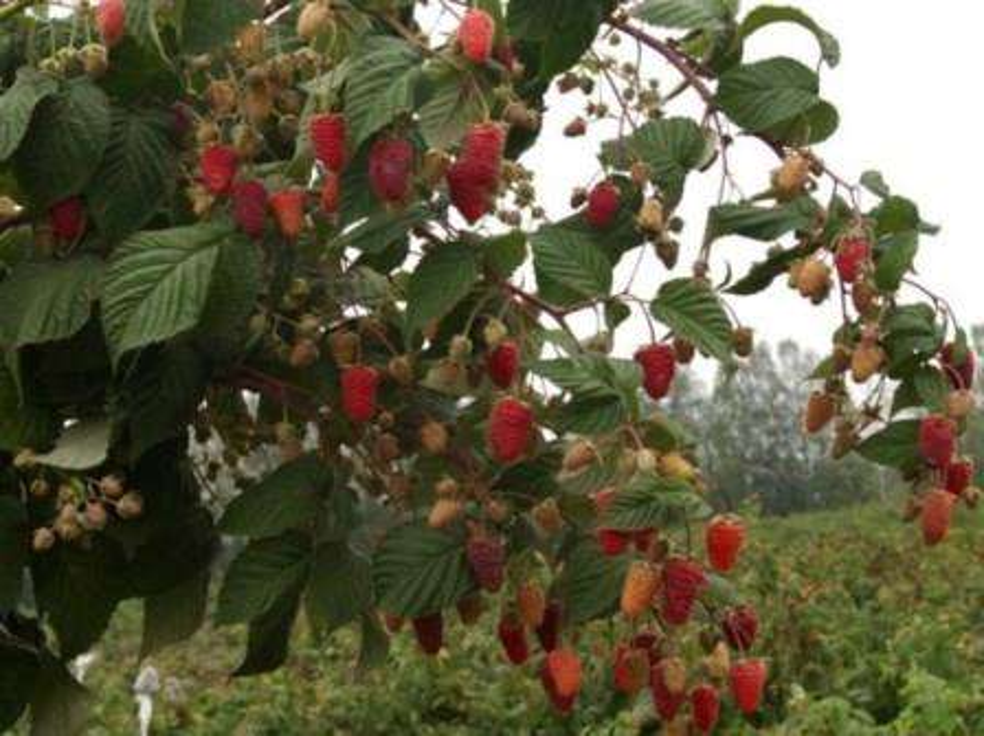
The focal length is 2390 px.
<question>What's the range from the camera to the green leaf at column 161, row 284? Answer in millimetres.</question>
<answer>About 1006 millimeters.</answer>
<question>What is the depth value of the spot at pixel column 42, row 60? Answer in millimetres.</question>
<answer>About 1081 millimeters.</answer>
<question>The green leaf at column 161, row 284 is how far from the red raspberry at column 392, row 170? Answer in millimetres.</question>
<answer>About 121 millimeters.</answer>
